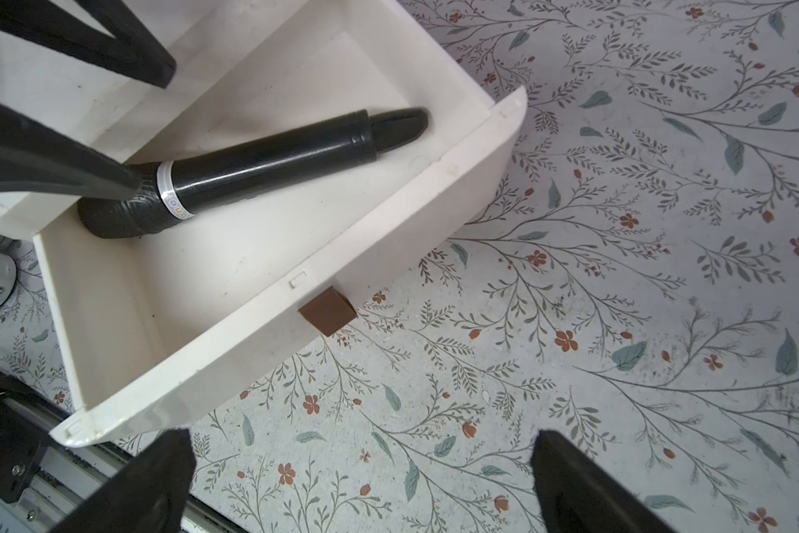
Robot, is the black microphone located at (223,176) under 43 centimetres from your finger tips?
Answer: Yes
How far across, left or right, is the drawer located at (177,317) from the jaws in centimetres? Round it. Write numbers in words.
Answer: Thirteen centimetres to the left
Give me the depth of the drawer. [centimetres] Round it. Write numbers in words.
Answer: Twenty-four centimetres
